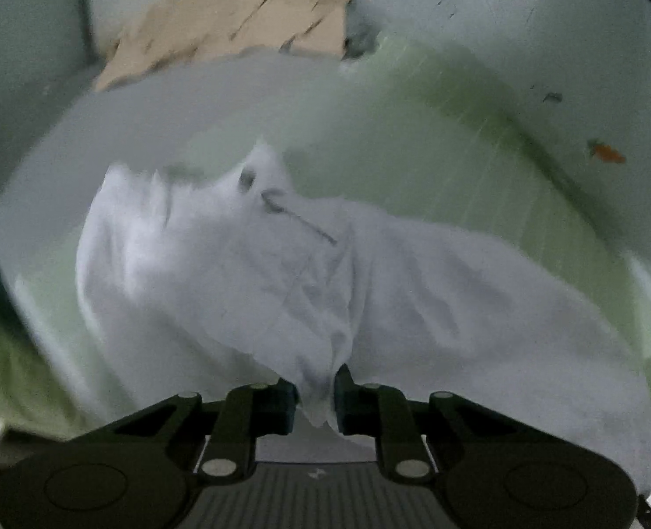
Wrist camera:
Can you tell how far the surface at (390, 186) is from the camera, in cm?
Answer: Around 32.2 centimeters.
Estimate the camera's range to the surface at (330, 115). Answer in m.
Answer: Estimated at 0.370 meters.
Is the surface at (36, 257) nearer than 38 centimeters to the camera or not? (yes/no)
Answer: Yes
